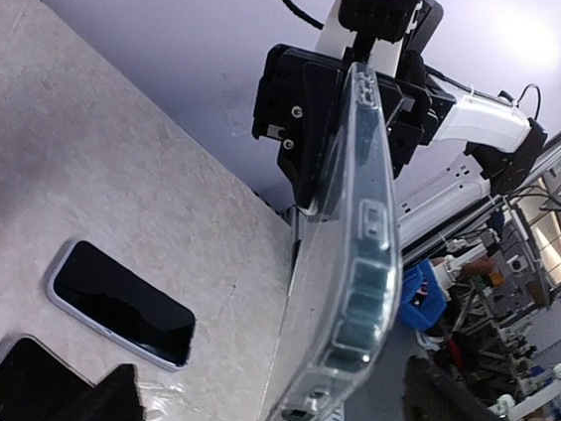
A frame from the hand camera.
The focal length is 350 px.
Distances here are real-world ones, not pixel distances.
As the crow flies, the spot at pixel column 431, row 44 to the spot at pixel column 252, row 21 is 0.329 m.
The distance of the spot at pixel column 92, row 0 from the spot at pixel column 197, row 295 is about 0.605 m.
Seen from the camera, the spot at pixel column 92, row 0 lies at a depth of 0.541 m.
